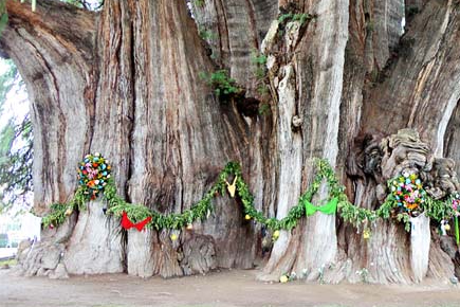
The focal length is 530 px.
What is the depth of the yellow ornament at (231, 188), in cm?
729.7
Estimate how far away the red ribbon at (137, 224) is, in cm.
652.0
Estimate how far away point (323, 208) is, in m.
6.070
